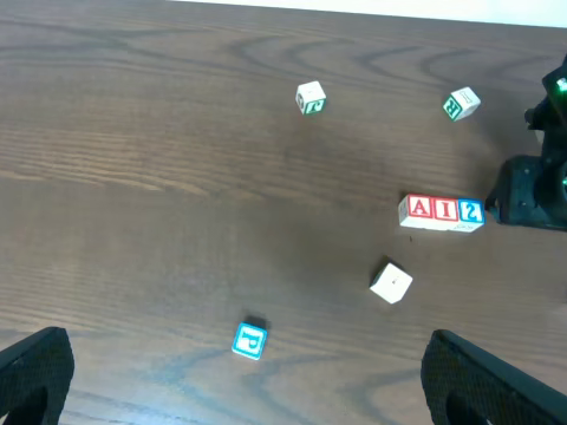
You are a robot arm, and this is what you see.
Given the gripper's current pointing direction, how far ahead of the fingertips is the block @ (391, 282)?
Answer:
27.4 cm.
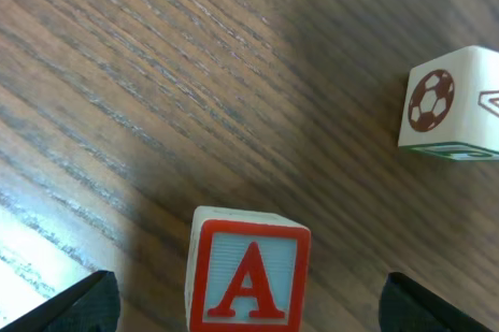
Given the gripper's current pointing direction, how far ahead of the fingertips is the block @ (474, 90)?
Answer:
3.4 cm.
